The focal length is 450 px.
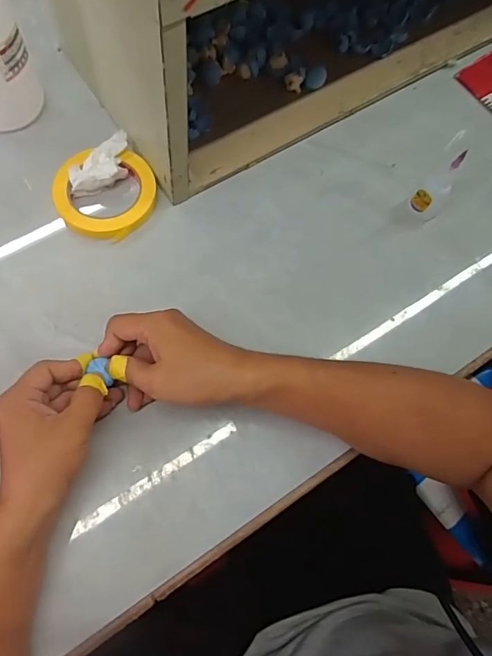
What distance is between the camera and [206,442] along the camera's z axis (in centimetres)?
41.7

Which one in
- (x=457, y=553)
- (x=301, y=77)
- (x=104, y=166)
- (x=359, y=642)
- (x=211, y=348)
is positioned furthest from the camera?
(x=457, y=553)

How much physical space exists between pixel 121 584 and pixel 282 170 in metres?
0.447

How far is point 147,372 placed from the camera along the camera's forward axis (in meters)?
0.370

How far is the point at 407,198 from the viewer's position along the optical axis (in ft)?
1.695

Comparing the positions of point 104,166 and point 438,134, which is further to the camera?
point 438,134

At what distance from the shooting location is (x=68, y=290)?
1.487 feet

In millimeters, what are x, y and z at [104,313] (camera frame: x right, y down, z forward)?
(-146, -16, 453)

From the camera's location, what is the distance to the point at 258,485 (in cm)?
41.0

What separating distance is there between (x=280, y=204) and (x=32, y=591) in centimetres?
43.1

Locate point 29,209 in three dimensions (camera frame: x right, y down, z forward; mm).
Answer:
(-245, -133, 492)

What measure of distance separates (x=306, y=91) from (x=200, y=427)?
0.415 m

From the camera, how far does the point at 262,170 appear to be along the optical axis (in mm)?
522

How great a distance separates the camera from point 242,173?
20.40 inches

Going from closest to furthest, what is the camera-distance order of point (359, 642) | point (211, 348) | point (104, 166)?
point (211, 348) < point (359, 642) < point (104, 166)

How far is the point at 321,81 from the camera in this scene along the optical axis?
543 mm

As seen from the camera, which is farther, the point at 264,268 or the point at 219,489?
the point at 264,268

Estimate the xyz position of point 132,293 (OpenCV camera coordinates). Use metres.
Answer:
(-0.118, -0.036, 0.460)

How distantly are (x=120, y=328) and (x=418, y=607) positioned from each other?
0.418 metres

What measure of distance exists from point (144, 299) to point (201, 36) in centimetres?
33.9

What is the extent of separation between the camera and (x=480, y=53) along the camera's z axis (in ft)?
1.982

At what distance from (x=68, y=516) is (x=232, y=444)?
15.4 cm
